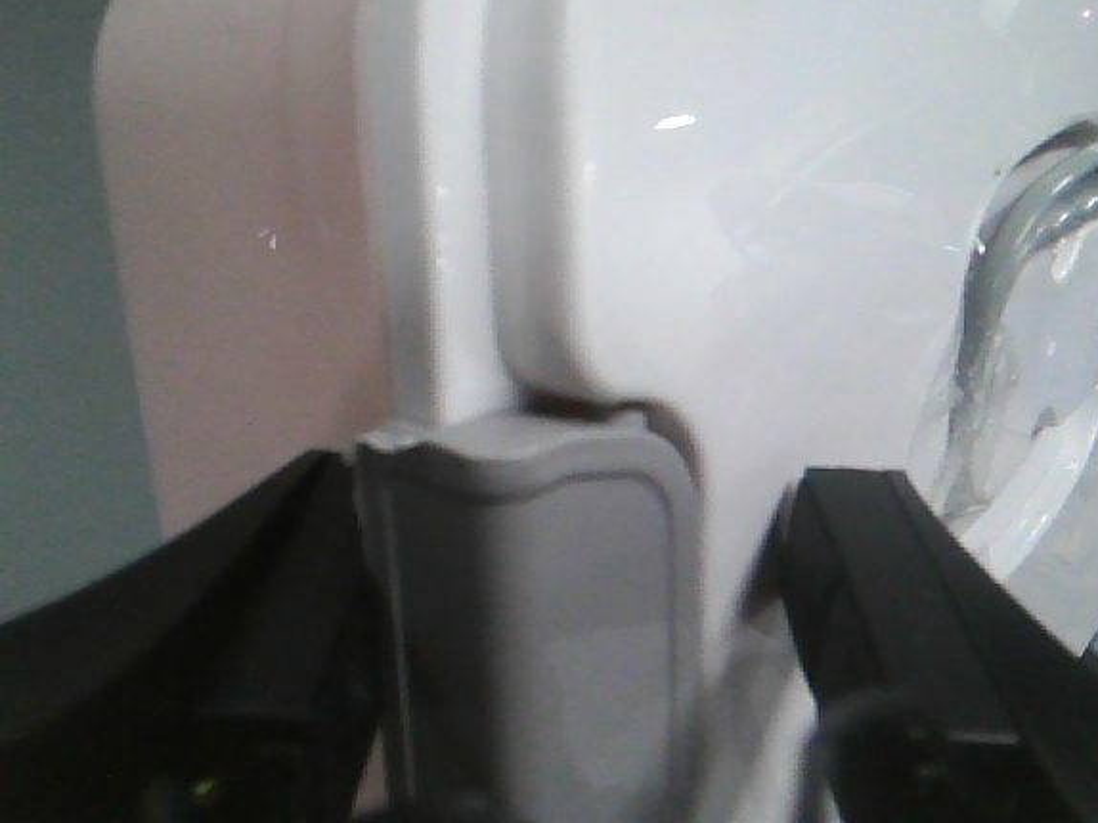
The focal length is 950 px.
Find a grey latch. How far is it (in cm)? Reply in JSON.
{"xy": [527, 575], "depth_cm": 8.4}
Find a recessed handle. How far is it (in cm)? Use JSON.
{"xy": [1053, 288], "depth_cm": 19.7}
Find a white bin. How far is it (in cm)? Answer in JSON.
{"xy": [766, 192], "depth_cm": 10.7}
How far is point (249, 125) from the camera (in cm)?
10.4
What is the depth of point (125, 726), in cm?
6.5
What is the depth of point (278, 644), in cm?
8.0
